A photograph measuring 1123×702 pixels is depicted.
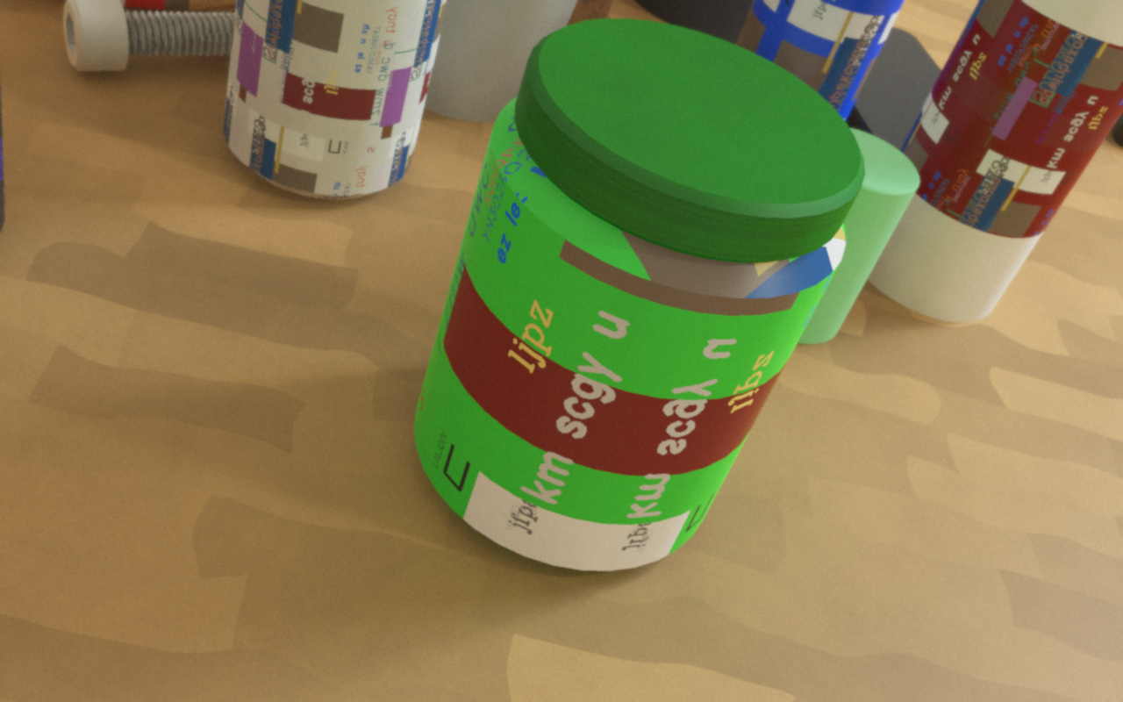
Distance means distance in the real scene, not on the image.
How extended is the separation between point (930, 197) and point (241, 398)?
0.249 meters

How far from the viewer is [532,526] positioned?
0.939 ft

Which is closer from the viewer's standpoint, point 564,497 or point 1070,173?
point 564,497

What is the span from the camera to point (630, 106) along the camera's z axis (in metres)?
0.247

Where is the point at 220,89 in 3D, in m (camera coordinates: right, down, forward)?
(-0.123, -0.094, 0.425)

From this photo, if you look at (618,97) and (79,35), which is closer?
(618,97)

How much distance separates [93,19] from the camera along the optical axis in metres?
0.394

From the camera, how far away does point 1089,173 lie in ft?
1.906

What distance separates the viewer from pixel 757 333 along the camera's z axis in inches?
9.90

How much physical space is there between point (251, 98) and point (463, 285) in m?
0.136

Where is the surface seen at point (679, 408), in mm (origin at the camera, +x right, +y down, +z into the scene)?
(26, 13, 260)

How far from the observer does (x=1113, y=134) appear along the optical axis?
24.41 inches

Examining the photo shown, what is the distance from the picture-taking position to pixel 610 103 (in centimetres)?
24.6

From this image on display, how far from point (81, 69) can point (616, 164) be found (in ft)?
0.830

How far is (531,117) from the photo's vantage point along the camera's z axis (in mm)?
245

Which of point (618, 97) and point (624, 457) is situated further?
point (624, 457)

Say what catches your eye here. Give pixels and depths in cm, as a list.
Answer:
- bolt (141,33): 40.9 cm

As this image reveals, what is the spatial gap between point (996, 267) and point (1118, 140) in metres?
0.246
